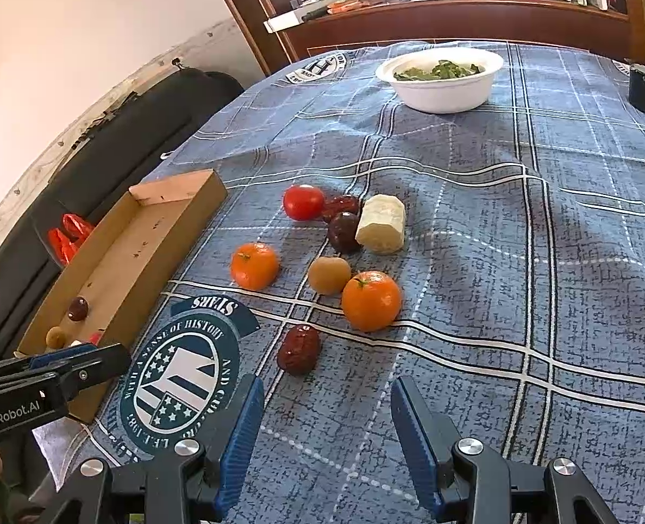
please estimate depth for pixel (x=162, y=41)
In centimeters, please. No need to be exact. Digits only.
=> 123
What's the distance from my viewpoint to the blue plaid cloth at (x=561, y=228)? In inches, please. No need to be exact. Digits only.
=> 7
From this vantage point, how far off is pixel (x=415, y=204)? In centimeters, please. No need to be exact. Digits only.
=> 24
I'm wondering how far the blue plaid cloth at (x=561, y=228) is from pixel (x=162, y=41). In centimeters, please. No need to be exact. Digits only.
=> 176
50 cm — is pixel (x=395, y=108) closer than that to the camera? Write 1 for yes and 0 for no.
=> 1
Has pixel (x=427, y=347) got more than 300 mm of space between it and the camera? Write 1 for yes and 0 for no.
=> 0
